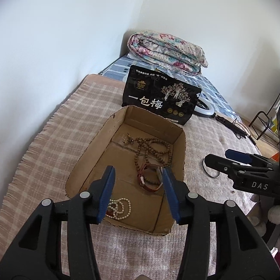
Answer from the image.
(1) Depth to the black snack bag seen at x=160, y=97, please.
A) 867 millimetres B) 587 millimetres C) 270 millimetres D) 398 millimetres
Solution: D
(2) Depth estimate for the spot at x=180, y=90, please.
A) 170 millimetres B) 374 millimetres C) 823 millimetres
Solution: B
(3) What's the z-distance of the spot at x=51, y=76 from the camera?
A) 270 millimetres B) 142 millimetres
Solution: A
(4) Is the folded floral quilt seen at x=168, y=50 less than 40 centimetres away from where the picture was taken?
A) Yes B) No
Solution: B
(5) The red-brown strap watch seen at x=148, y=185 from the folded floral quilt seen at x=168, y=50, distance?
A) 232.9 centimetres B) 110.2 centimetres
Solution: B
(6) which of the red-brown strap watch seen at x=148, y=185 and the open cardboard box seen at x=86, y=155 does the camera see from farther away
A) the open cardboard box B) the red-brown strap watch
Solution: B
